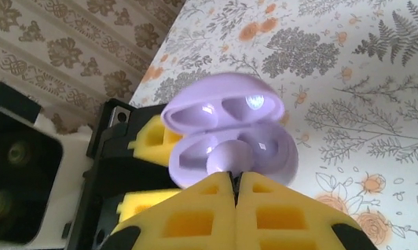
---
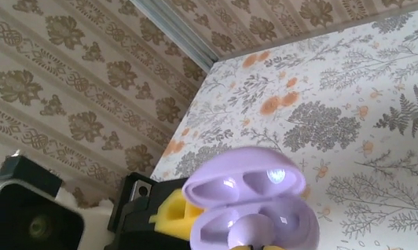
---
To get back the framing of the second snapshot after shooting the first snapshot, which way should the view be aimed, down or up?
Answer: up
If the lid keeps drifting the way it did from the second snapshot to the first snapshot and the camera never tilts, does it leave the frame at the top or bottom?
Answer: top
